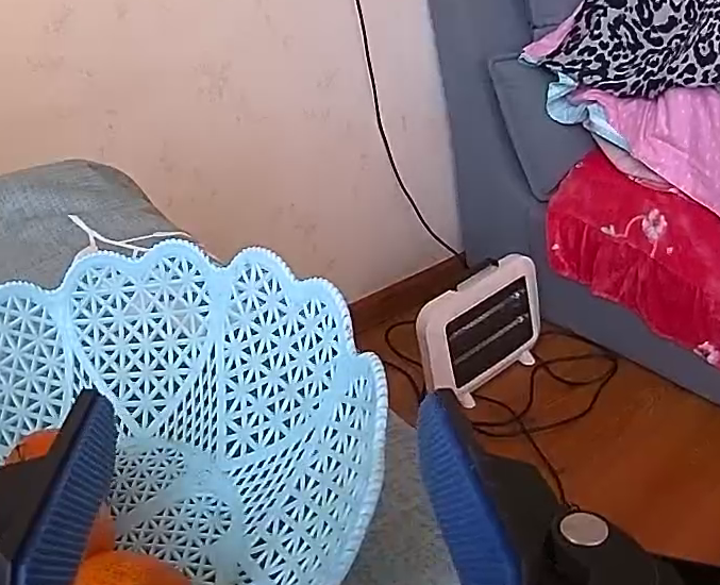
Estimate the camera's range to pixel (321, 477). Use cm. 18.9
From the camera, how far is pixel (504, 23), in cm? 140.9
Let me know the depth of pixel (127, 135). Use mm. 1178
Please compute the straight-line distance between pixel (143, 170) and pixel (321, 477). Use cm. 114.7
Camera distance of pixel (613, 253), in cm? 125.3
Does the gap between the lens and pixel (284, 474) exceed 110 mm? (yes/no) Yes
